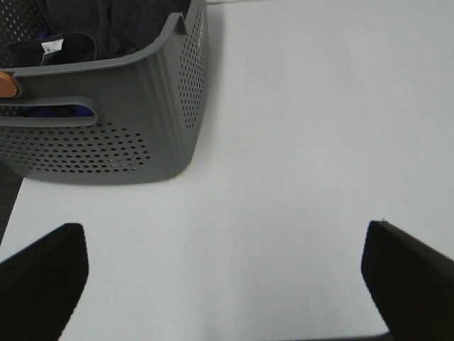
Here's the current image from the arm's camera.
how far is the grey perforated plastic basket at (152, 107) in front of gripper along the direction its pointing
22.2 cm.
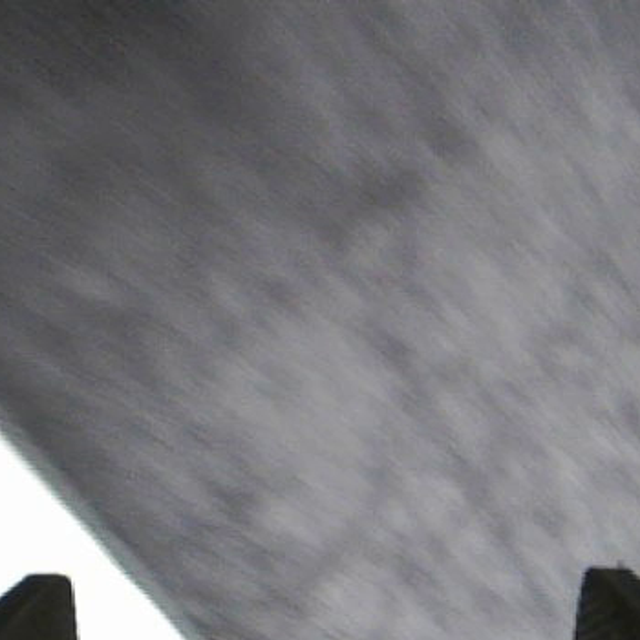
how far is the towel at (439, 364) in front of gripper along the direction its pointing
14.8 cm.
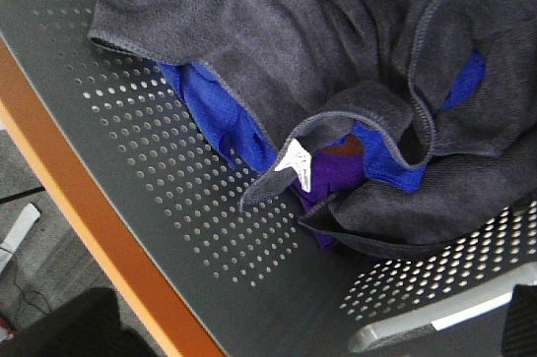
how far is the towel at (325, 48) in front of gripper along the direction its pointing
22.7 cm.
